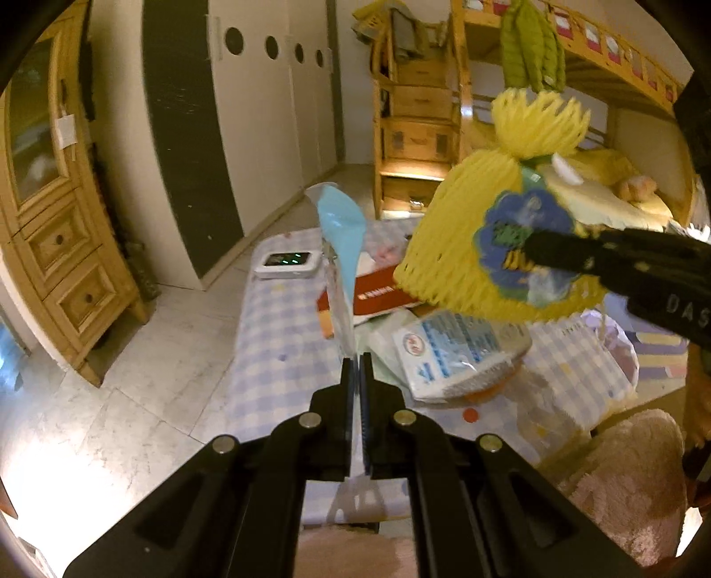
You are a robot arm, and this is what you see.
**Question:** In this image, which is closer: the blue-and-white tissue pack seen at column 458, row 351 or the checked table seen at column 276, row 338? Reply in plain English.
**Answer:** In this photo, of the blue-and-white tissue pack seen at column 458, row 351 and the checked table seen at column 276, row 338, the one closer to the camera is the blue-and-white tissue pack.

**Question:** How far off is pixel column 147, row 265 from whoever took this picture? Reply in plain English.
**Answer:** Pixel column 147, row 265 appears at a camera distance of 1054 millimeters.

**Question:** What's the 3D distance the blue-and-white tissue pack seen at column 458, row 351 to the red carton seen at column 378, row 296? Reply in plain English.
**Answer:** As the crow flies, the blue-and-white tissue pack seen at column 458, row 351 to the red carton seen at column 378, row 296 is 130 millimeters.

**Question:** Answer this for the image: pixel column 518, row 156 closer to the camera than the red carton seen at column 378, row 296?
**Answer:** Yes.

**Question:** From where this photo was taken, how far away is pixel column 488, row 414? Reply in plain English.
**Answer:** From the viewpoint of this photo, pixel column 488, row 414 is 213 millimeters away.

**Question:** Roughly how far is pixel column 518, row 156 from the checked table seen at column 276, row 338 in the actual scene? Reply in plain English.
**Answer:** distance from pixel column 518, row 156 to the checked table seen at column 276, row 338 is roughly 285 millimeters

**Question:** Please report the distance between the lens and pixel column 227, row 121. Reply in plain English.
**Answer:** Pixel column 227, row 121 sits 952 millimeters from the camera.

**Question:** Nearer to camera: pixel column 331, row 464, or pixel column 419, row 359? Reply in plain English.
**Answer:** Looking at pixel column 331, row 464 and pixel column 419, row 359, what sits nearer the lens is pixel column 331, row 464.

